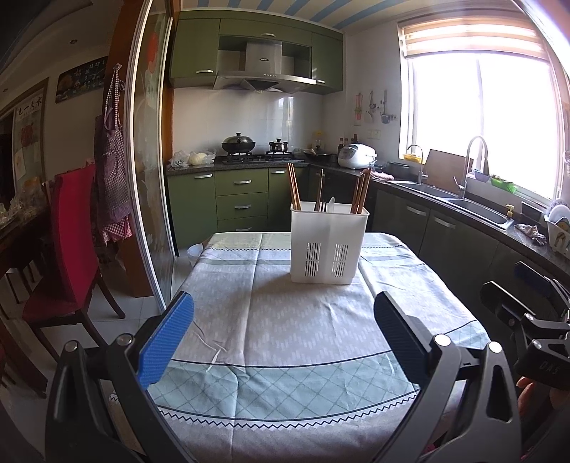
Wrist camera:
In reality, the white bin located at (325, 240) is 136 millimeters wide.
